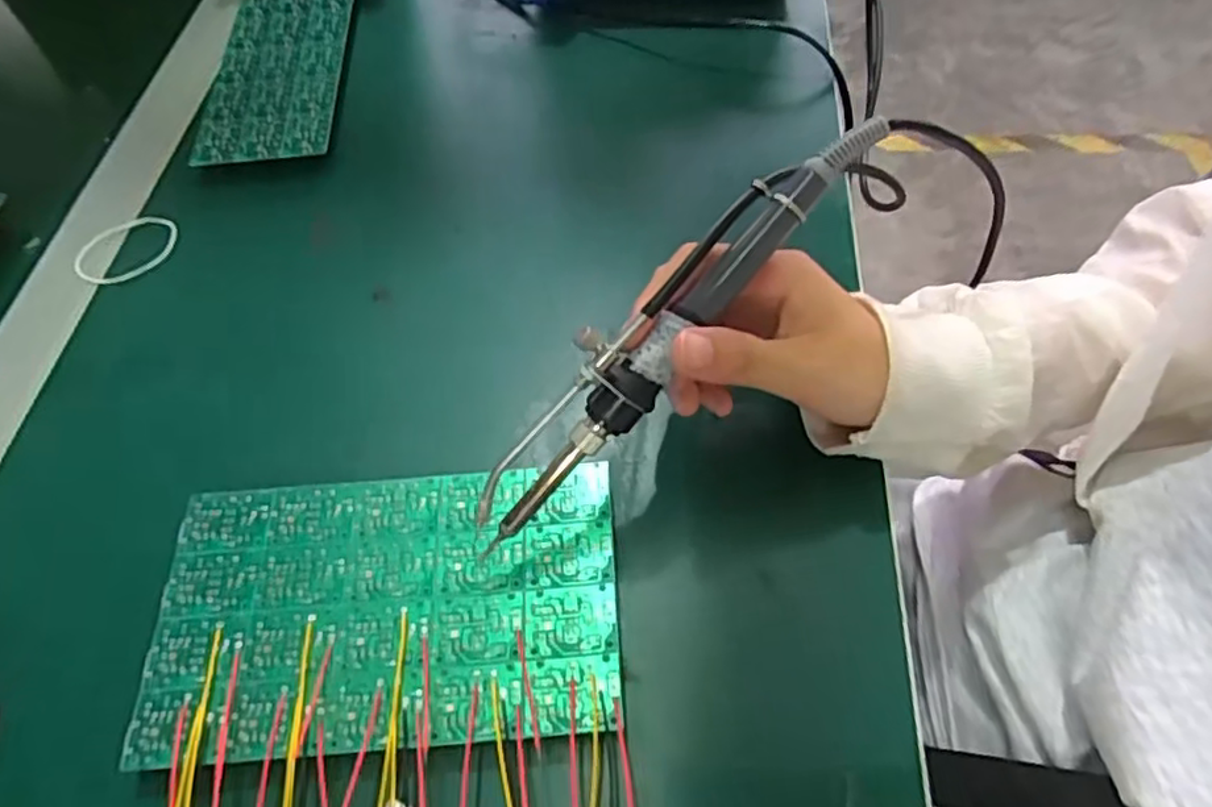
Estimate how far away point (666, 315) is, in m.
0.26
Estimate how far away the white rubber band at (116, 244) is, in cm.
41.8
